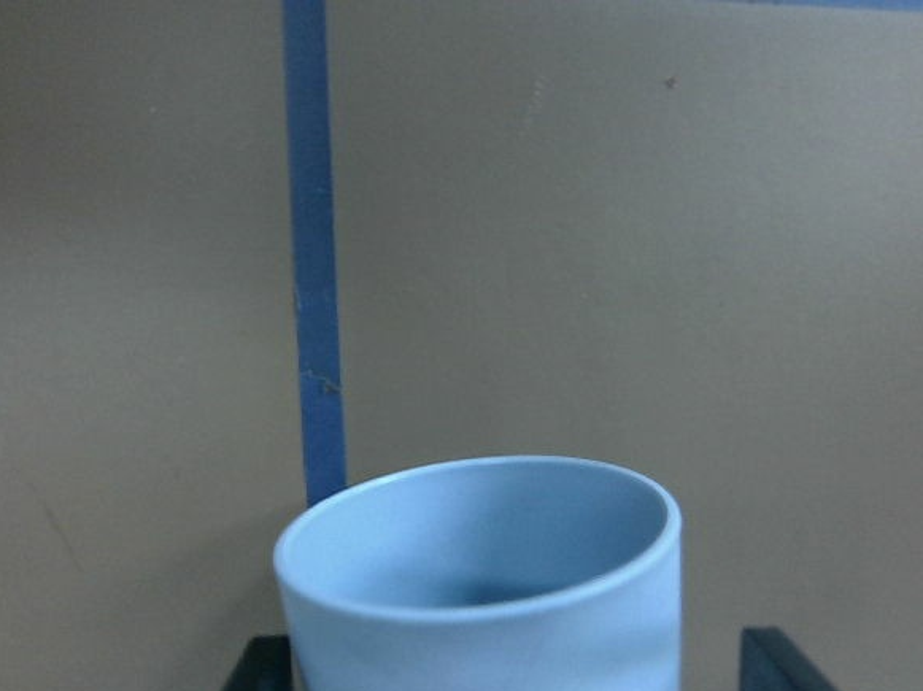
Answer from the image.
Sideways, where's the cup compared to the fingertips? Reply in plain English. Close to 0.3 in left.
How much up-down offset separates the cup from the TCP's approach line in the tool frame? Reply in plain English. 0.9 in up relative to the gripper axis.
